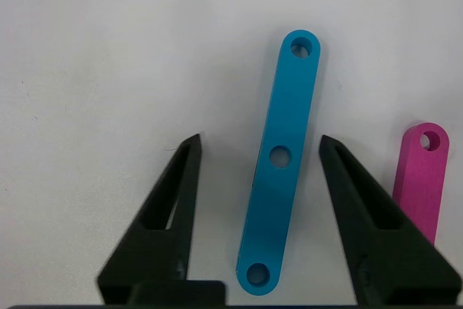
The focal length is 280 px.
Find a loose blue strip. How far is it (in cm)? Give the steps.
Location: (280, 163)
Edge pixels: (258, 158), (299, 166)
Size in the image = √((299 - 258)² + (166 - 158)²) = 42 px
Physical size ≈ 1.7 cm
Distance = focal length × physical size / size in the image = 280 × 1.7 / 42 = 11.3 cm
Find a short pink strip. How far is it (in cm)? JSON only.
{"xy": [419, 180], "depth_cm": 11.5}
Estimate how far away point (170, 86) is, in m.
0.122
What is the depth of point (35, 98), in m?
0.120
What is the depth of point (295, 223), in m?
0.119
